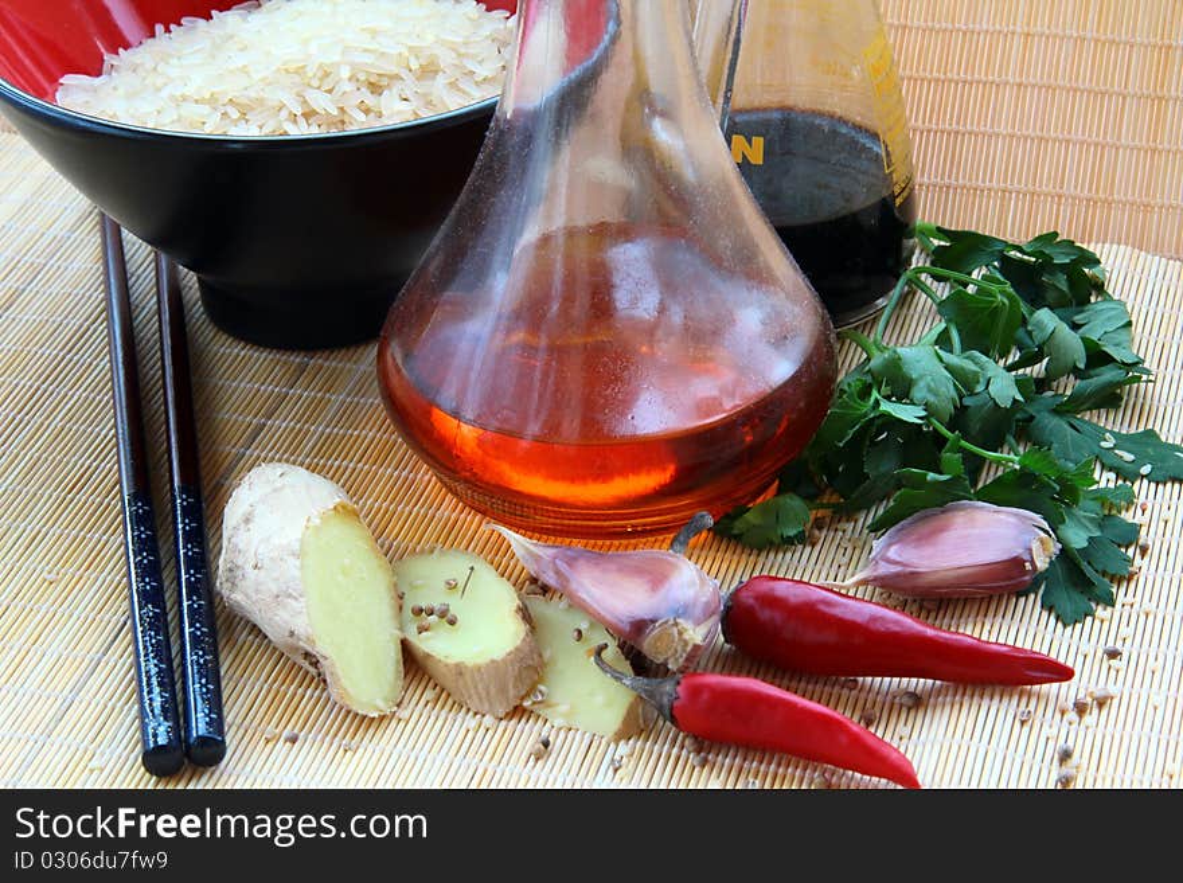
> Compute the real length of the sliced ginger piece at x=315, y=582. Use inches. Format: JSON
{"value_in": 2.0}
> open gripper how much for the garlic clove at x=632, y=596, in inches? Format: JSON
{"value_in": 0.7}
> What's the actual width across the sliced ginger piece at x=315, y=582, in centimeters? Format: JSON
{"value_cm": 2.8}
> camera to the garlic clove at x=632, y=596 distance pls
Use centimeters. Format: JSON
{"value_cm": 43.9}
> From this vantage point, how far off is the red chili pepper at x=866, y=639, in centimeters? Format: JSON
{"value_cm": 43.7}
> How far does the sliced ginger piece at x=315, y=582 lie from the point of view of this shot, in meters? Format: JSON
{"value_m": 0.445}
